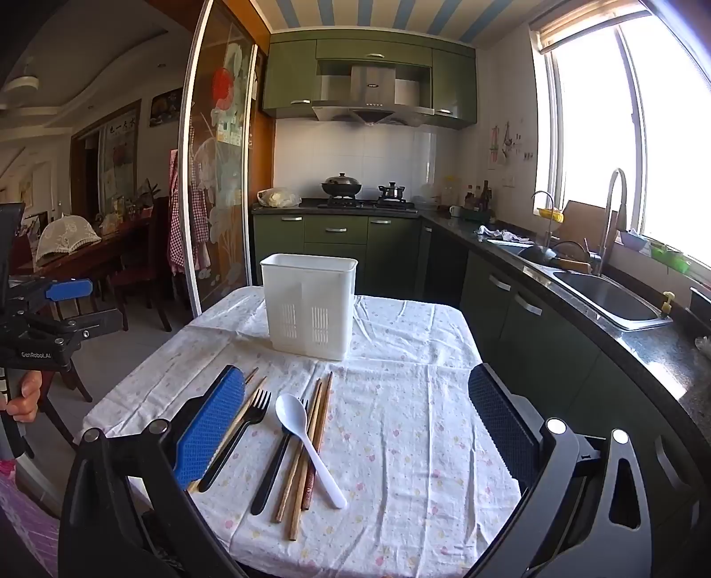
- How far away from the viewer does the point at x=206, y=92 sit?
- 99.5 centimeters
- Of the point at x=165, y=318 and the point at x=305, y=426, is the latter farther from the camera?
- no
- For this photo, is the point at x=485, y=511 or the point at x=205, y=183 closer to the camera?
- the point at x=485, y=511
